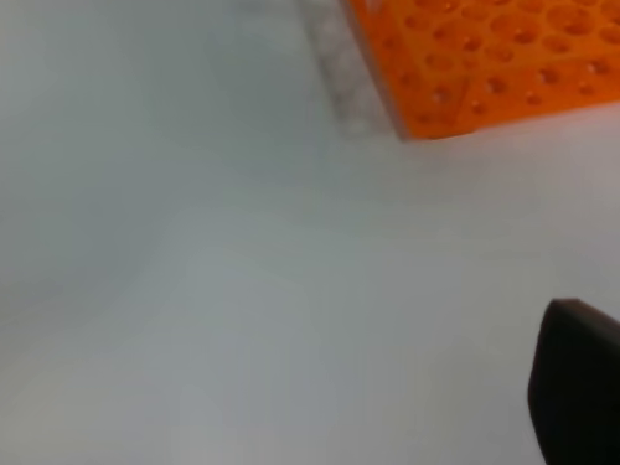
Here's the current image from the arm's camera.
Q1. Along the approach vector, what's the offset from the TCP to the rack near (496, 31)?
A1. 35 cm

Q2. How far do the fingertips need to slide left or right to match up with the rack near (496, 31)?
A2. right 16 cm

